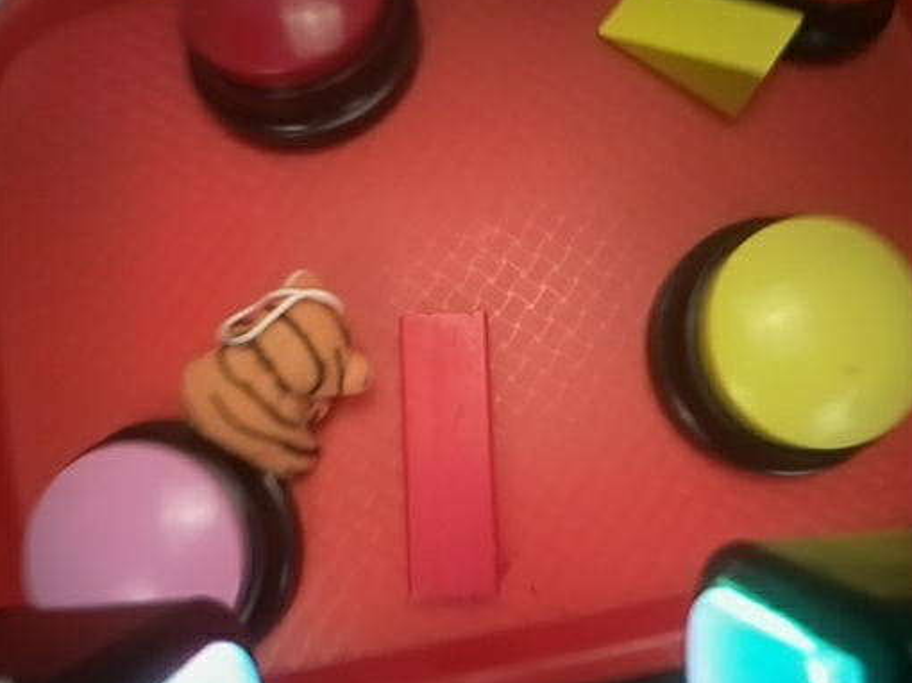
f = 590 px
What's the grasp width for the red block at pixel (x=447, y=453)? Around 2.9 cm across.
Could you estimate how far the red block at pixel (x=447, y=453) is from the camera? That's 19.7 cm.
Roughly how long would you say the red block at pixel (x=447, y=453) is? Around 9.6 cm long.
